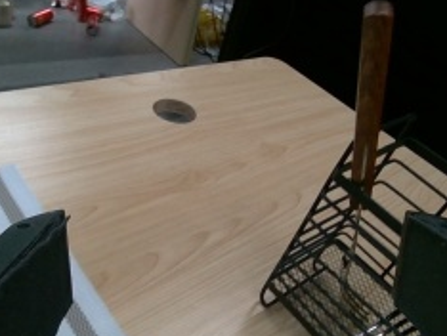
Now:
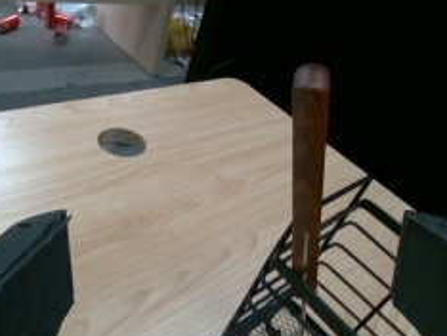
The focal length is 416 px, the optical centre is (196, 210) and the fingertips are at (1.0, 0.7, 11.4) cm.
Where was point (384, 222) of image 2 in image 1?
[430, 160]
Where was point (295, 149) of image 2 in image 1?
[363, 69]
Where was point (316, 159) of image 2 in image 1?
[379, 76]
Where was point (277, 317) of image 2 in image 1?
[326, 253]
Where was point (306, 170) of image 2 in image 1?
[371, 86]
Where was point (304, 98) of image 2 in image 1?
[373, 23]
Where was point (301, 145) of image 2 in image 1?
[368, 64]
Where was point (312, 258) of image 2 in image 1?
[369, 173]
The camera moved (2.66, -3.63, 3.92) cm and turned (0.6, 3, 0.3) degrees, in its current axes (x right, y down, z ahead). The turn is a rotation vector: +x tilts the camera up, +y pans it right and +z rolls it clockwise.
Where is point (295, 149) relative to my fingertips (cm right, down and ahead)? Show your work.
Same point in image 1: (363, 69)
Lens distortion: small
Without the rotation = (363, 69) rotated by (-0.6, -3, -0.3) degrees = (337, 76)
Shift in y = 76 - 149 = -73 px
Pixels from centre = 76 - 210 = -134 px
Depth = (focal length × move down - pixels from centre × move ahead) / shift = (416 × (-3.63) - (-134) × 3.92) / (-73) = (-1510.08 - (-525.28)) / (-73) = -984.8 / (-73) = 13.5 cm
Right of the camera = (x - centre x) × depth / focal length = (295 - 196) × 13.5 / 416 = 3.2 cm
Down from the camera = (y - centre y) × depth / focal length = (149 - 210) × 13.5 / 416 = -2.0 cm
Offset = (right, down, depth) - fingertips = (3.2, -2.0, 13.5) - (1.0, 0.7, 11.4) = (2.2, -2.7, 2.1) cm
Between the fingers? no
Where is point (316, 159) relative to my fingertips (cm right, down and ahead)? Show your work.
Same point in image 1: (379, 76)
Lens distortion: small
Without the rotation = (379, 76) rotated by (-0.6, -3, -0.3) degrees = (352, 83)
Shift in y = 83 - 159 = -76 px
Pixels from centre = 83 - 210 = -127 px
Depth = (focal length × move down - pixels from centre × move ahead) / shift = (416 × (-3.63) - (-127) × 3.92) / (-76) = (-1510.08 - (-497.84)) / (-76) = -1012.24 / (-76) = 13.3 cm
Right of the camera = (x - centre x) × depth / focal length = (316 - 196) × 13.3 / 416 = 3.8 cm
Down from the camera = (y - centre y) × depth / focal length = (159 - 210) × 13.3 / 416 = -1.6 cm
Offset = (right, down, depth) - fingertips = (3.8, -1.6, 13.3) - (1.0, 0.7, 11.4) = (2.8, -2.3, 1.9) cm
Between the fingers? no
